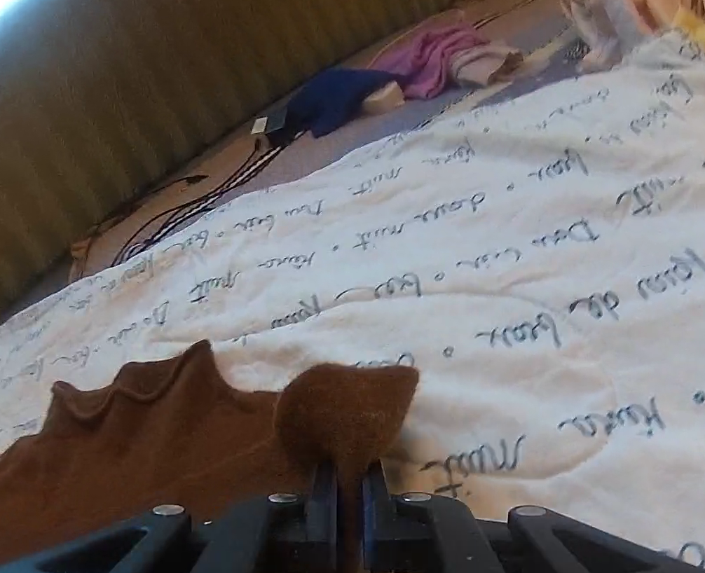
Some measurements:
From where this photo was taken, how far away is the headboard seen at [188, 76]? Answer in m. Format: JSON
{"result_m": 1.079}
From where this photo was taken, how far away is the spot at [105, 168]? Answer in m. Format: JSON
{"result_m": 1.005}
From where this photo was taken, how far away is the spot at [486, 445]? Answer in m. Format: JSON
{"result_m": 0.204}
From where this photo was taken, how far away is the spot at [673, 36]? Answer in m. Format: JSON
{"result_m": 0.381}
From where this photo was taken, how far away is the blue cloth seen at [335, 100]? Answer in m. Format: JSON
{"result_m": 0.854}
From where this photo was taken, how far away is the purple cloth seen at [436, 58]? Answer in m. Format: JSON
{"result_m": 0.800}
